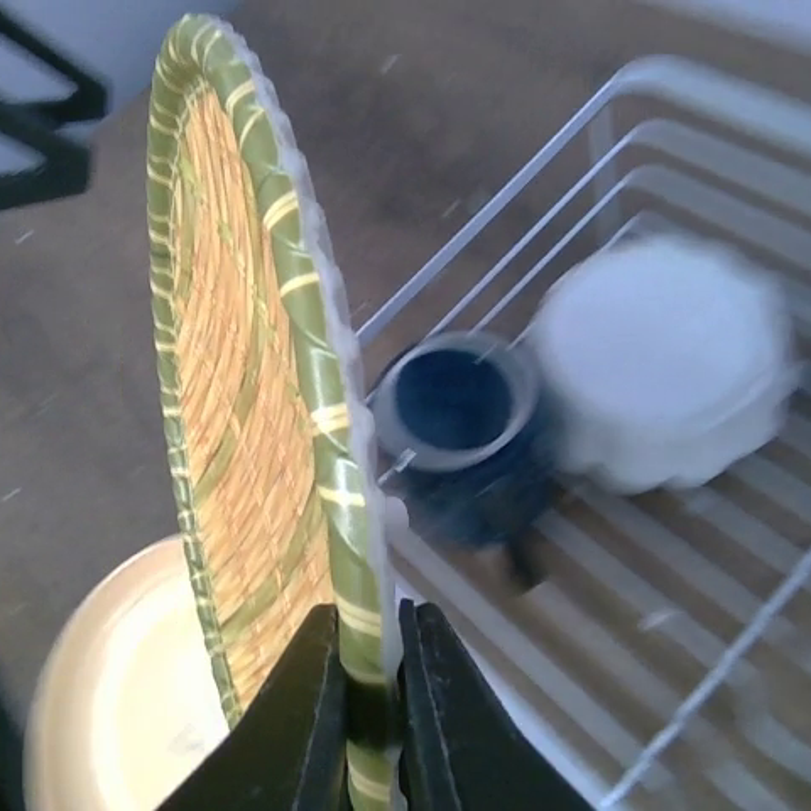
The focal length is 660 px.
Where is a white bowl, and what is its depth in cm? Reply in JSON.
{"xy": [661, 338], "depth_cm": 33.4}
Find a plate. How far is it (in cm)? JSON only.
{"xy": [124, 718], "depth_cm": 36.6}
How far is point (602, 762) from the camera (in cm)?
31.7
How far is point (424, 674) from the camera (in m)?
0.070
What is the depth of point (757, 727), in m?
0.307
